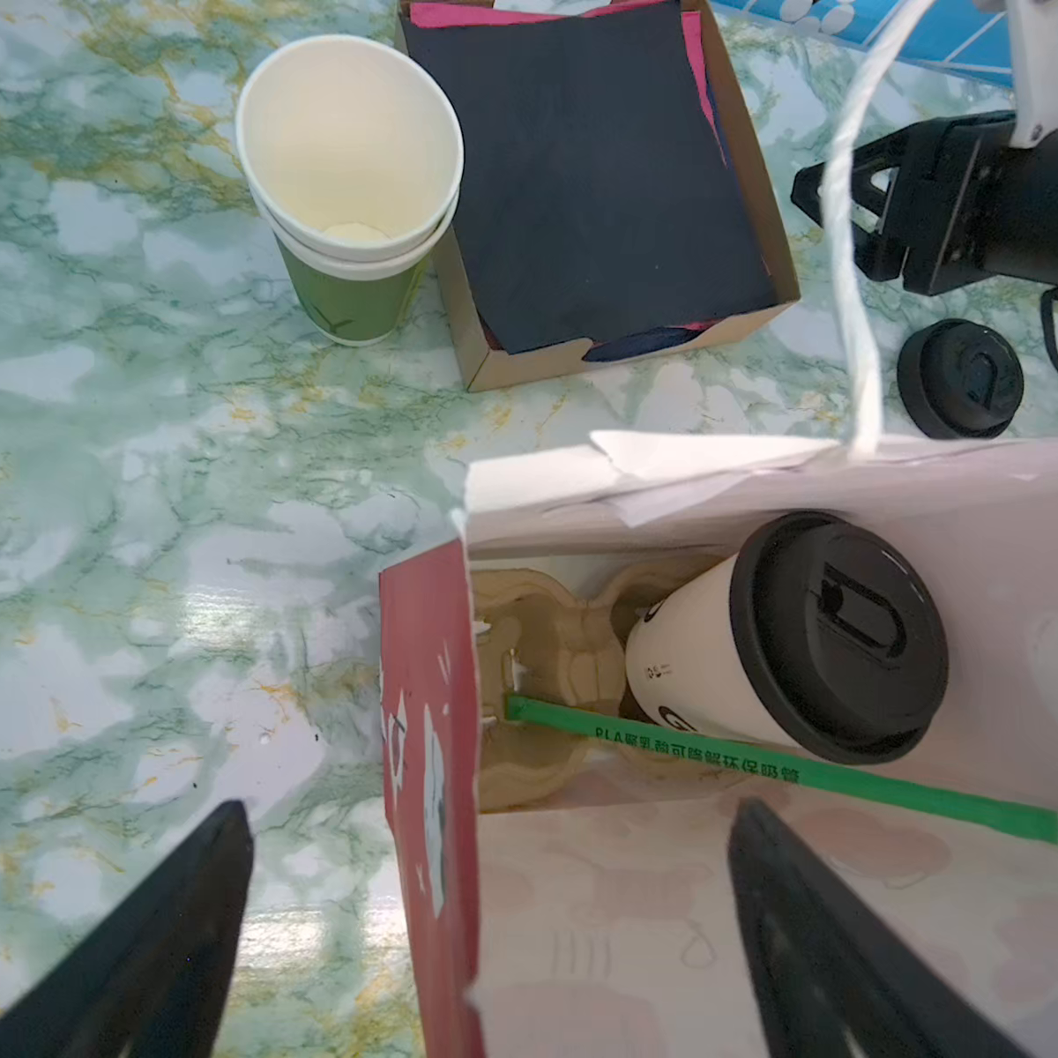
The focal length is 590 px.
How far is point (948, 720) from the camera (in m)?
0.230
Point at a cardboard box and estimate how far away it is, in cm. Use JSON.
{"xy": [488, 365], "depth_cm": 32.8}
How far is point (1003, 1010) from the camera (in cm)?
14.9
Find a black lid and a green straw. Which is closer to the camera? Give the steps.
Black lid: at (835, 614), depth ≈ 21.2 cm
Green straw: at (1041, 824), depth ≈ 18.7 cm
Compare the depths: 18.7 < 21.2
Closer to the camera: green straw
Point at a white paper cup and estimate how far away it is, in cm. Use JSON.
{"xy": [347, 134], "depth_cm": 27.0}
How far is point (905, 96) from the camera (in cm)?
50.4
